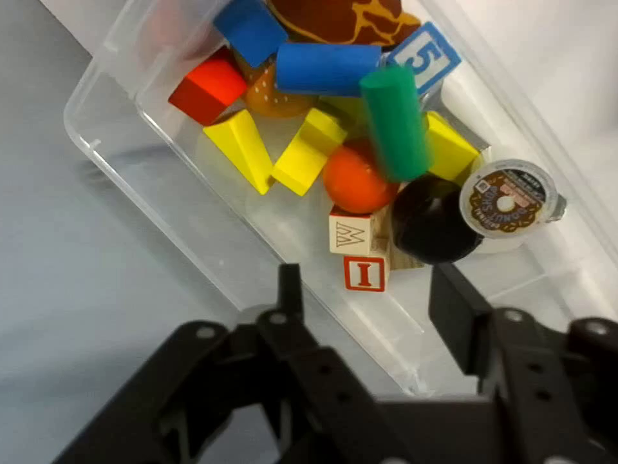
Question: Is it point <212, 156> or point <398, 366> that's farther from the camera?
Answer: point <398, 366>

Question: what is distance of point <306, 123> to the camera
(Unit: millimeters) Number only.
Answer: 314

Question: depth of point <335, 167>
(Unit: millimeters) Number only.
Answer: 321

Question: From this vantage point, how far off is point <589, 213>? (Unit: millimeters) Number only.
Answer: 325

Question: Camera distance of point <298, 142>? (Unit: millimeters) Number only.
Answer: 333

Question: How far off is point <298, 142> from point <212, 156>? (Unit: millimeters) Number only.
Answer: 83

